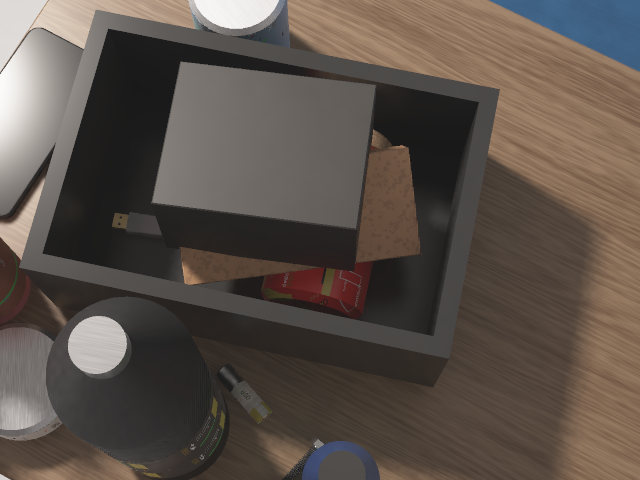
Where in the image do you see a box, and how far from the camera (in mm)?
(265, 165), 782 mm

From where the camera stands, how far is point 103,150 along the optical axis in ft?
3.016

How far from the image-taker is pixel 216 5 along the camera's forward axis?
878mm

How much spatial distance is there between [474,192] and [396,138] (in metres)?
0.137

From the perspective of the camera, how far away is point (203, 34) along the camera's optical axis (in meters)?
0.860

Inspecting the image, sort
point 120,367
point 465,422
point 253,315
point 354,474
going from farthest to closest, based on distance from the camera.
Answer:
point 465,422 > point 253,315 > point 354,474 > point 120,367

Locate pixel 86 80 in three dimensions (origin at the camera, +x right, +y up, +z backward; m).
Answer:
(-0.168, 0.115, -0.850)

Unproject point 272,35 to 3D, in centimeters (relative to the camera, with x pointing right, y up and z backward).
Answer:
(-3.6, 15.5, -89.8)

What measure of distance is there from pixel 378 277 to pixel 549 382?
0.154 metres

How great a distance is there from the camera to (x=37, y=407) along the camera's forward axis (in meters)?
0.870

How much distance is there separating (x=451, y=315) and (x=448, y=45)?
28.5 cm

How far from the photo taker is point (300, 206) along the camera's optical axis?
0.772 metres

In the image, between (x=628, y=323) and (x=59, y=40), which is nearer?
(x=628, y=323)

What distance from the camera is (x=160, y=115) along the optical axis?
968 millimetres

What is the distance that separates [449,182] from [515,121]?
78 millimetres

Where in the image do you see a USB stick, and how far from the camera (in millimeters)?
(137,224), 933 millimeters

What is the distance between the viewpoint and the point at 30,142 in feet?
3.138

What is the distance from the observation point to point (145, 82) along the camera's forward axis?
947mm

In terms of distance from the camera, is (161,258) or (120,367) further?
(161,258)
